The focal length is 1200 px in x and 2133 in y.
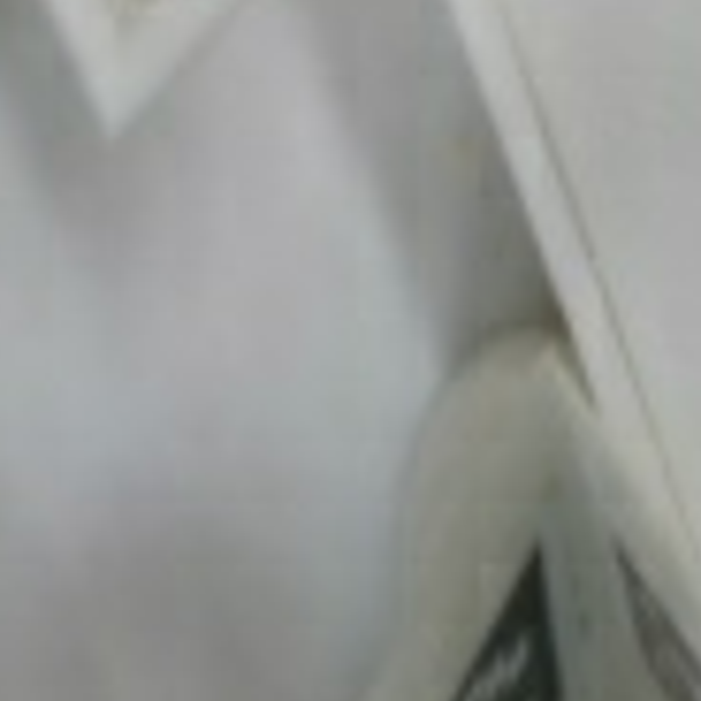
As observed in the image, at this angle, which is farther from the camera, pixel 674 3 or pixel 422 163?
pixel 422 163

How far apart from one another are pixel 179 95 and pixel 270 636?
0.039m

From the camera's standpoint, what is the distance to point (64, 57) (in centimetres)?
14.8

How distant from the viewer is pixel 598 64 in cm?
11.8

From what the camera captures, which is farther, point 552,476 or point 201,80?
point 201,80

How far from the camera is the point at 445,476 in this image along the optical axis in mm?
140

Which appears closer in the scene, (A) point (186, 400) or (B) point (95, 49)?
(B) point (95, 49)

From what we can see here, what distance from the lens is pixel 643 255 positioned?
4.72 inches

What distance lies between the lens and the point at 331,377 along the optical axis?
0.495 ft

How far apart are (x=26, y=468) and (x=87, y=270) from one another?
0.016 m

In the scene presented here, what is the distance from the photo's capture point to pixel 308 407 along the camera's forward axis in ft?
0.497

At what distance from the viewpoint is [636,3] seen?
0.117 meters

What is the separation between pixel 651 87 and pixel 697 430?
21 millimetres

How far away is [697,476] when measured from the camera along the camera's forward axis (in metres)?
0.122

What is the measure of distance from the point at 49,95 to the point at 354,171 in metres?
0.035

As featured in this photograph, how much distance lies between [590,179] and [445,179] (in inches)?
1.20

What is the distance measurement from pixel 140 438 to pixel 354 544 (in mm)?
27

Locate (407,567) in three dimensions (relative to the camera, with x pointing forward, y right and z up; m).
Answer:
(0.144, 0.007, -0.015)

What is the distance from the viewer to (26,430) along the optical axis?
154mm

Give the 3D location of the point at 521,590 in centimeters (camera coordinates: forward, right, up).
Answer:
(10.1, 1.4, -1.1)

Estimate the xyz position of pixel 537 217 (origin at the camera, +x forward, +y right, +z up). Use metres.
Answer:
(0.121, 0.019, 0.008)
